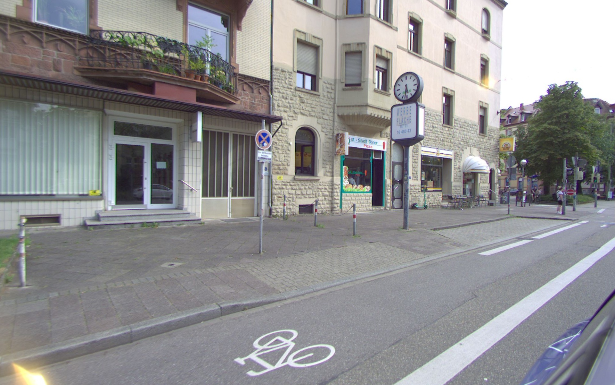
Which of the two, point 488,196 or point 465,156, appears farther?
point 488,196

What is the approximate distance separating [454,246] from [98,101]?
1055 cm

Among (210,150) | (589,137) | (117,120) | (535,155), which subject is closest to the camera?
(117,120)

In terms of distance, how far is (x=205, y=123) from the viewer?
10.8 m

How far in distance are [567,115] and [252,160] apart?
41878 mm

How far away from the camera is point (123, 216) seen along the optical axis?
8.86 m

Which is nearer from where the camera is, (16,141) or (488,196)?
(16,141)

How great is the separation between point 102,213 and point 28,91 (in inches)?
134

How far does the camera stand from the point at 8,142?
25.8 ft

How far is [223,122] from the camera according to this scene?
11.2 metres

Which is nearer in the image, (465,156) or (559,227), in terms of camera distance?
(559,227)

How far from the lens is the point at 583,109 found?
111ft

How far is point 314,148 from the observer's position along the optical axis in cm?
1407

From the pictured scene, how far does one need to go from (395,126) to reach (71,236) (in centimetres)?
971

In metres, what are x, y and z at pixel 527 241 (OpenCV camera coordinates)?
(6.94, 1.57, 9.87)

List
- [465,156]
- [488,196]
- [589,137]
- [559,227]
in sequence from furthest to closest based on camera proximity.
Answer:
[589,137] > [488,196] > [465,156] > [559,227]

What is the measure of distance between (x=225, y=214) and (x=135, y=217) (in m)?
3.18

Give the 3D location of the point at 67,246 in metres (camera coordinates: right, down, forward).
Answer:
(-4.71, 1.11, 6.34)

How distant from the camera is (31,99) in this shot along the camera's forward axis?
8.04 meters

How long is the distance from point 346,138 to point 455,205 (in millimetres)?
10580

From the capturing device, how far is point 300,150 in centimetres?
1759

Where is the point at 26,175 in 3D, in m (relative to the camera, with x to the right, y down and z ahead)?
(-7.03, -0.33, 8.08)

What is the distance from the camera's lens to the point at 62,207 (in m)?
8.49
